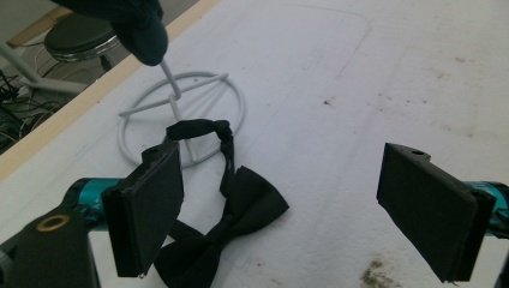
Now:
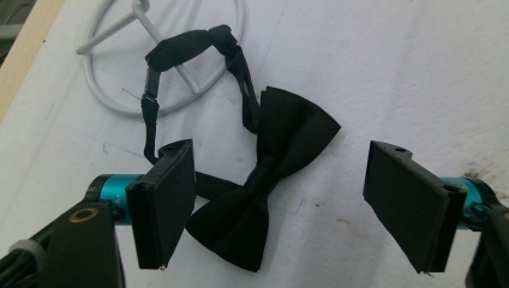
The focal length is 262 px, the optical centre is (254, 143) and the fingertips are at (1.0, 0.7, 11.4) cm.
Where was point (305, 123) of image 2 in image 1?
[263, 197]
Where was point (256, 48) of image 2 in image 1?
[245, 141]
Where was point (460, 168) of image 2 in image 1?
[369, 257]
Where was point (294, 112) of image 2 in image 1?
[257, 188]
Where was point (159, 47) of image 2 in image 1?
[177, 124]
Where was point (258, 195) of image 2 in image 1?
[214, 243]
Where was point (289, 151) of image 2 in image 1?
[247, 215]
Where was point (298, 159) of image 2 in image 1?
[252, 223]
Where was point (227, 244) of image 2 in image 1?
[183, 280]
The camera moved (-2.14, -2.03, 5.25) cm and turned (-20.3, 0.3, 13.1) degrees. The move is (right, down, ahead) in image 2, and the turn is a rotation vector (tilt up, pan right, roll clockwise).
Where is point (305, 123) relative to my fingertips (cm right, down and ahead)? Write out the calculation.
In image 1: (263, 197)
Lens distortion: small
Corrected for the turn = (263, 197) rotated by (20.3, -0.3, -13.1) degrees = (263, 101)
Disparity in x = 263 - 305 = -42 px
Pixels from centre = 263 - 254 = 9 px
Depth = (focal length × move right - pixels from centre × move ahead) / disparity = (262 × (-2.14) - 9 × 5.25) / (-42) = (-560.68 - 47.25) / (-42) = -607.93 / (-42) = 14.5 cm
Right of the camera = (x - centre x) × depth / focal length = (305 - 254) × 14.5 / 262 = 2.8 cm
Down from the camera = (y - centre y) × depth / focal length = (123 - 143) × 14.5 / 262 = -1.1 cm
Offset = (right, down, depth) - fingertips = (2.8, -1.1, 14.5) - (1.0, 0.7, 11.4) = (1.8, -1.8, 3.1) cm
Between the fingers? no
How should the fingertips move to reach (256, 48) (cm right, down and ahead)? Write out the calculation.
In image 1: (245, 141)
Lens distortion: small
Corrected for the turn = (245, 141) rotated by (20.3, -0.3, -13.1) degrees = (232, 47)
Disparity in x = 232 - 256 = -24 px
Pixels from centre = 232 - 254 = -22 px
Depth = (focal length × move right - pixels from centre × move ahead) / disparity = (262 × (-2.14) - (-22) × 5.25) / (-24) = (-560.68 - (-115.5)) / (-24) = -445.18 / (-24) = 18.5 cm
Right of the camera = (x - centre x) × depth / focal length = (256 - 254) × 18.5 / 262 = 0.1 cm
Down from the camera = (y - centre y) × depth / focal length = (48 - 143) × 18.5 / 262 = -6.7 cm
Offset = (right, down, depth) - fingertips = (0.1, -6.7, 18.5) - (1.0, 0.7, 11.4) = (-0.9, -7.4, 7.1) cm
Between the fingers? no
